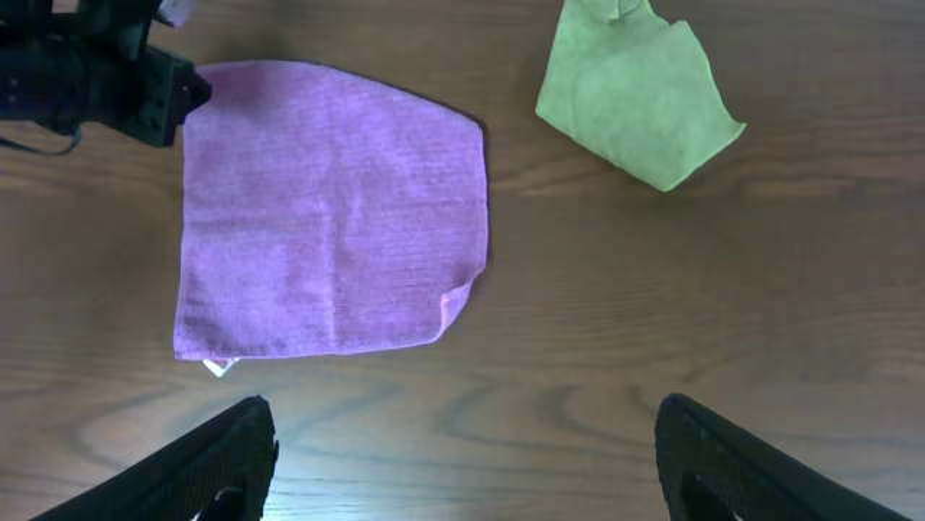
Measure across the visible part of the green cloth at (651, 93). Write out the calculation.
Real size ≈ 20.4 cm
Edges: (555, 38), (733, 141)
Size in pixels = √((733 - 555)² + (141 - 38)²) = 206 px
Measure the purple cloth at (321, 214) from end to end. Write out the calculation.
Real size ≈ 29.1 cm
Edges: (184, 208), (486, 222)
Size in pixels = √((486 - 184)² + (222 - 208)²) = 302 px
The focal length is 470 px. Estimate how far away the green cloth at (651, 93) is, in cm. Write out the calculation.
Depth = focal length × real size / size in pixels = 470 × 20.4 / 206 = 46.5 cm
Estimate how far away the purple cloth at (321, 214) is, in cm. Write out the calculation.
Depth = focal length × real size / size in pixels = 470 × 29.1 / 302 = 45.3 cm
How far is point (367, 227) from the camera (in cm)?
44.7
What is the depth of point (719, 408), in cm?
41.8
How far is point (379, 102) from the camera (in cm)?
47.0
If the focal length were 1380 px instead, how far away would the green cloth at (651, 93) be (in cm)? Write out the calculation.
Depth = focal length × real size / size in pixels = 1380 × 20.4 / 206 = 136.7 cm
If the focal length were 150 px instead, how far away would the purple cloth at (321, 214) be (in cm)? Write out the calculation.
Depth = focal length × real size / size in pixels = 150 × 29.1 / 302 = 14.5 cm
